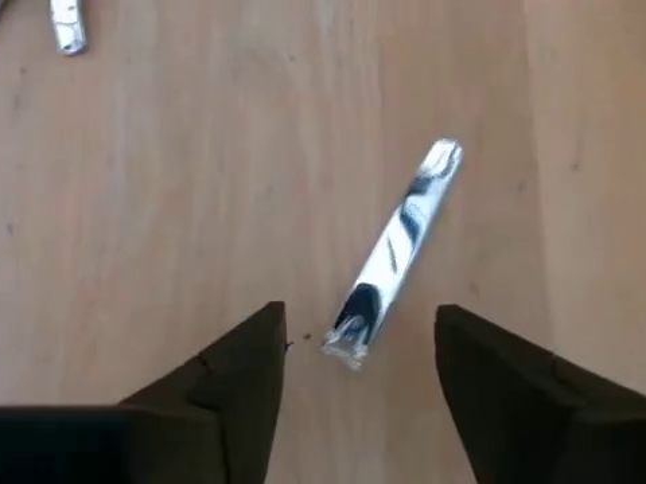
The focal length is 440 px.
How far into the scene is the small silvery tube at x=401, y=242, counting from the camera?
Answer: About 13.2 cm.
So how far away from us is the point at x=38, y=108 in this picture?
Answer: About 14.3 cm.
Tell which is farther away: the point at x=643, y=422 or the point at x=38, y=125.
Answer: The point at x=38, y=125.
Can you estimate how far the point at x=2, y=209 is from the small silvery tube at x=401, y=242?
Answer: About 12.8 cm.
